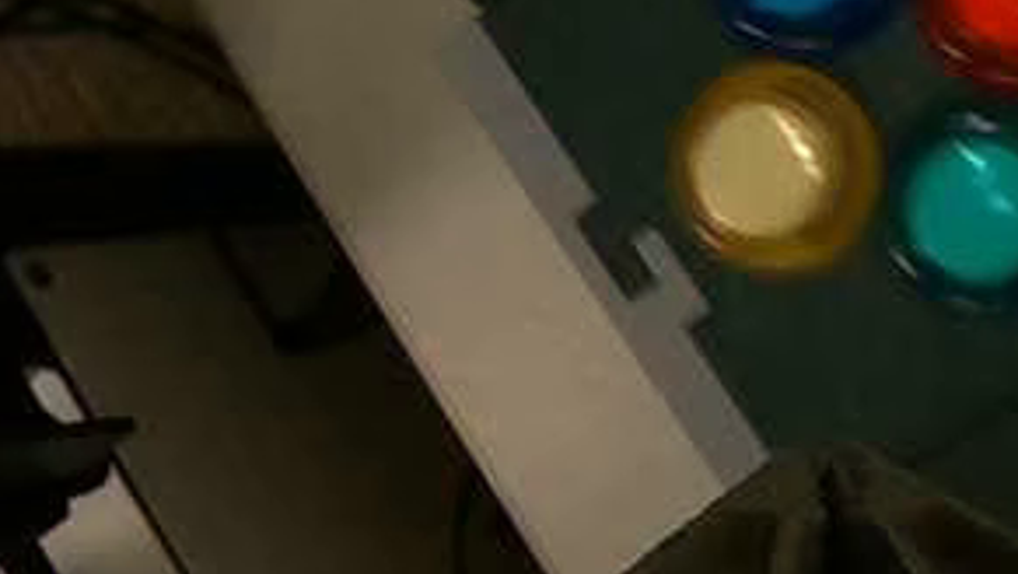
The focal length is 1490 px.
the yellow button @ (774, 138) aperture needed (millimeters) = 30
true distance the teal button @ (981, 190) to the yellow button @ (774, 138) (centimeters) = 3.2
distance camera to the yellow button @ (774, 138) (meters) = 0.224
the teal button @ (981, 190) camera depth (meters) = 0.215
